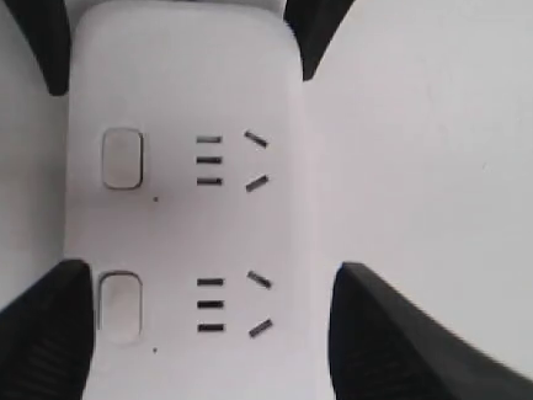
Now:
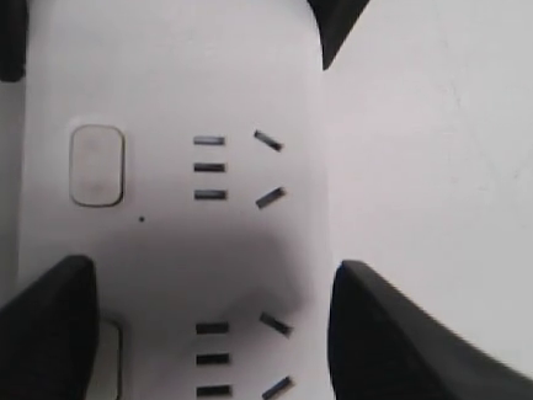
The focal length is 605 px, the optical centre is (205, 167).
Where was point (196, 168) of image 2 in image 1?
[198, 160]
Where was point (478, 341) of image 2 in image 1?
[445, 307]
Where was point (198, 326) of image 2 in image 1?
[199, 280]
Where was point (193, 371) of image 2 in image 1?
[195, 314]
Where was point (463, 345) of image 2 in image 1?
on the gripper
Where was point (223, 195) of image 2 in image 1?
[219, 181]
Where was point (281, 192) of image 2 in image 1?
[266, 179]
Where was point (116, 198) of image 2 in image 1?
[137, 183]
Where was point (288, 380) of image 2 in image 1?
[270, 325]
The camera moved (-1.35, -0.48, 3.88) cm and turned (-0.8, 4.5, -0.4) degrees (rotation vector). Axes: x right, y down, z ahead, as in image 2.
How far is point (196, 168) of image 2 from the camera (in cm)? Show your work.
Match in image 1: (198, 160)
Lens distortion: small
With the camera's turn undone = (198, 160) rotated by (0.8, -4.5, 0.4) degrees = (150, 151)
Shift in x = 150 - 196 = -46 px
Pixels from centre = 150 - 205 = -55 px
Depth = (focal length · move right - pixels from centre · move ahead) / shift = (605 · (-1.35) - (-55) · 3.88) / (-46) = (-816.75 - (-213.4)) / (-46) = -603.35 / (-46) = 13.1 cm
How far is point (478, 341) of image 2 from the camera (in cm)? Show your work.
Match in image 1: (445, 307)
Lens distortion: small
With the camera's turn undone = (445, 307) rotated by (0.8, -4.5, 0.4) degrees = (390, 296)
Shift in x = 390 - 478 = -88 px
Pixels from centre = 390 - 205 = 185 px
Depth = (focal length · move right - pixels from centre · move ahead) / shift = (605 · (-1.35) - 185 · 3.88) / (-88) = (-816.75 - 717.8) / (-88) = -1534.55 / (-88) = 17.4 cm
